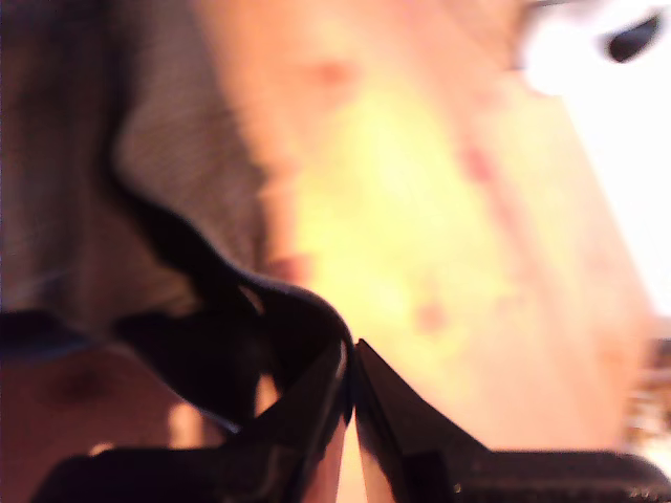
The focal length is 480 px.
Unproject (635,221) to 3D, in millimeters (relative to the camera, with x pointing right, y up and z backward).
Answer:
(344, 35, -562)

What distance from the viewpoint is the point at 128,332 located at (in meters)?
0.189

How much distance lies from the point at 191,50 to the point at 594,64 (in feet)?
1.243

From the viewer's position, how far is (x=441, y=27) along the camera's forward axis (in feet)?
1.243

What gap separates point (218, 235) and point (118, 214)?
0.147 feet

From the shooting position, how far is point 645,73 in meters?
0.481

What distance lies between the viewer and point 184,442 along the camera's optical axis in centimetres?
19.8

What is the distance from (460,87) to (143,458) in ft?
1.246

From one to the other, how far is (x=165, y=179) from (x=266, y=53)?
9.9 centimetres

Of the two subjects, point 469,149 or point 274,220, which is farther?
point 469,149

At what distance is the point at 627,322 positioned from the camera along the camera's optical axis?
511mm

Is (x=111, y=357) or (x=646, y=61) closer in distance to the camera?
(x=111, y=357)

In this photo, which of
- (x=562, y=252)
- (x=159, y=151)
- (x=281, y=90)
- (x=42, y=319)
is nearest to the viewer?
(x=42, y=319)

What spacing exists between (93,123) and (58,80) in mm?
20

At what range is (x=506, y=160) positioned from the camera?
408mm

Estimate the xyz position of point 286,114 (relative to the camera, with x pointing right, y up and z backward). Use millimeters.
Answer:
(-31, 76, -266)

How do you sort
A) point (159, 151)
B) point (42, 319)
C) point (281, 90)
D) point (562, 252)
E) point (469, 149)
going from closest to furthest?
1. point (42, 319)
2. point (159, 151)
3. point (281, 90)
4. point (469, 149)
5. point (562, 252)

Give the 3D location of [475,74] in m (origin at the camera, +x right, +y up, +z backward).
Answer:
(0.111, 0.147, -0.399)

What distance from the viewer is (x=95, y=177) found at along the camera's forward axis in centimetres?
19.5

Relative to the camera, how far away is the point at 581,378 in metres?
0.429

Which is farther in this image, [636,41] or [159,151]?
[636,41]

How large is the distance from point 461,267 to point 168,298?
0.216 m

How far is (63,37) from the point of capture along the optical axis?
0.641ft
